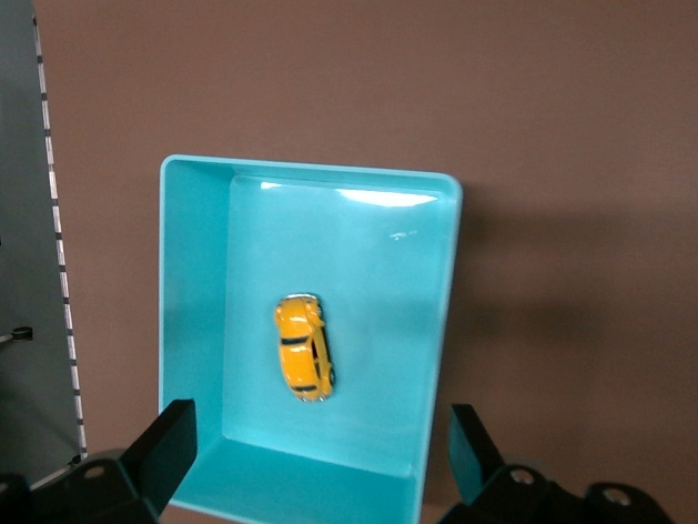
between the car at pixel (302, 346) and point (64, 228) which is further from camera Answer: point (64, 228)
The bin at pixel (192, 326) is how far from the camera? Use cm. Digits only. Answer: 42.0
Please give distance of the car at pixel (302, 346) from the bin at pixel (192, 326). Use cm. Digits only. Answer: 10.9
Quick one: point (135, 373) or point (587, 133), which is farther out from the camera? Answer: point (135, 373)
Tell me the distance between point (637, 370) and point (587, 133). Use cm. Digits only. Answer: 21.7
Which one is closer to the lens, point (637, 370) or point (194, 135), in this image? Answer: point (637, 370)
